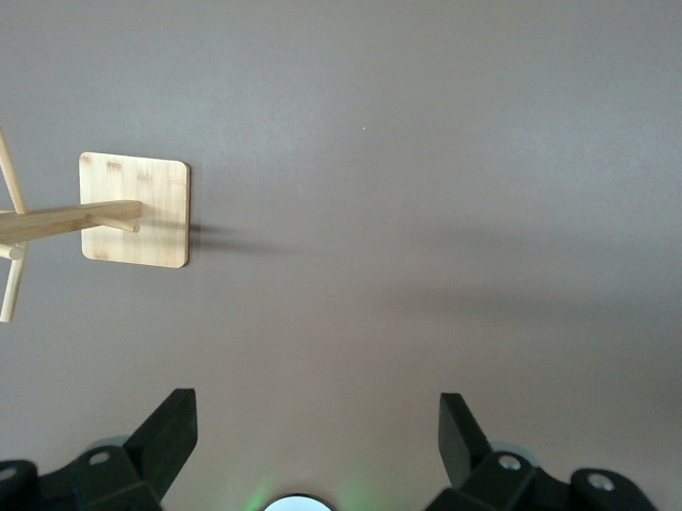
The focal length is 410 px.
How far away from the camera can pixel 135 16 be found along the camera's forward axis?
56.7cm

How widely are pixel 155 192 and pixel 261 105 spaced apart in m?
0.200

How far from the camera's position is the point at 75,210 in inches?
18.16

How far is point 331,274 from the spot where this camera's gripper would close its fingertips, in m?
0.469

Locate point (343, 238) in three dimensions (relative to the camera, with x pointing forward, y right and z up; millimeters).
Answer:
(620, -1, 32)

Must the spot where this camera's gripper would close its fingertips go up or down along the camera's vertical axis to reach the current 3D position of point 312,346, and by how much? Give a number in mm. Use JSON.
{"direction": "down", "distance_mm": 75}

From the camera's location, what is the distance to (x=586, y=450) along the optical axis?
68.0 centimetres

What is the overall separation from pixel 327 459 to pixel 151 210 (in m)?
0.492

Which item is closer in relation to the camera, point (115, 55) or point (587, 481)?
point (587, 481)

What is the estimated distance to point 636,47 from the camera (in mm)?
558

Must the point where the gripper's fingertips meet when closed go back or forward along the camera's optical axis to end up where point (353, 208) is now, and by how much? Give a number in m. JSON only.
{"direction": "forward", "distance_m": 0.447}

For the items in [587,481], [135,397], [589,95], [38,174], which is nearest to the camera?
[587,481]

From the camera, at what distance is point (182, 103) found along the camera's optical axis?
58.8cm

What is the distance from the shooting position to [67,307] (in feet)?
2.146

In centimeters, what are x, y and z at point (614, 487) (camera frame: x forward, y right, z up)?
(9.5, 6.2, -5.2)

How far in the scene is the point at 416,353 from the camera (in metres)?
0.654

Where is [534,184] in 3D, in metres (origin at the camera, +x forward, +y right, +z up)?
(0.597, 0.276, 0.110)

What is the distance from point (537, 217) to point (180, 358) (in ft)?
1.956

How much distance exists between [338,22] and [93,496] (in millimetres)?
604

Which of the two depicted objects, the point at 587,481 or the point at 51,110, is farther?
the point at 51,110

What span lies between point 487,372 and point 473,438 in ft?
1.917

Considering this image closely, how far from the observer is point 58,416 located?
0.693 meters

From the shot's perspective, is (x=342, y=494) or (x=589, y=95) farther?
(x=342, y=494)

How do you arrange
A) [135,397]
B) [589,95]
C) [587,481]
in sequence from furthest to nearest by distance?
[135,397] > [589,95] > [587,481]

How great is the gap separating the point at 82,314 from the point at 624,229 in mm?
847

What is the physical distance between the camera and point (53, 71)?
584 millimetres

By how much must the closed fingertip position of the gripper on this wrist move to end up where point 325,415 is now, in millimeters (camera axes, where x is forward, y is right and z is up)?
(515, -21, -195)
